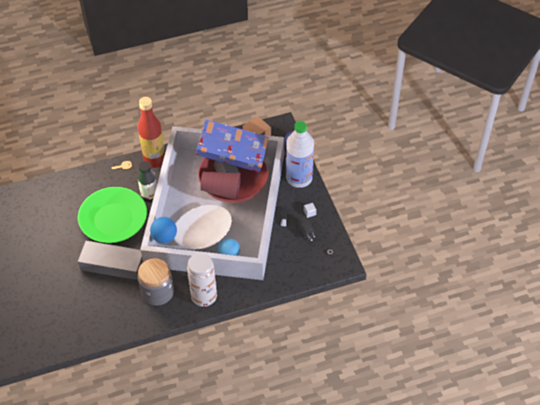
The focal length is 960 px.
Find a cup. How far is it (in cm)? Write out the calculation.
Pixel: (221, 184)
Endpoints: (200, 181), (239, 186)
Size in pixels = sqrt((239 - 200)^2 + (186 - 181)^2) = 39 px
Physical size: about 9.9 cm
Depth = focal length * physical size / size in pixels = 960 * 9.9 / 39 = 243.7 cm
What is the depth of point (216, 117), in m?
3.854
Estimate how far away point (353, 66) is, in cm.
401.9
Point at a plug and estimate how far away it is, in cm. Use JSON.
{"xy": [305, 228], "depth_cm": 242.1}
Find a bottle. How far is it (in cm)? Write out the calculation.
Pixel: (299, 156)
Endpoints: (287, 153), (312, 153)
Size in pixels = 312 - 287 = 25 px
Physical size: about 6.4 cm
Depth = focal length * physical size / size in pixels = 960 * 6.4 / 25 = 245.8 cm
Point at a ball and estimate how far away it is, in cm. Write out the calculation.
Pixel: (163, 229)
Endpoints: (150, 230), (176, 230)
Size in pixels = 176 - 150 = 26 px
Physical size: about 6.3 cm
Depth = focal length * physical size / size in pixels = 960 * 6.3 / 26 = 232.6 cm
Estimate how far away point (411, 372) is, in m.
3.180
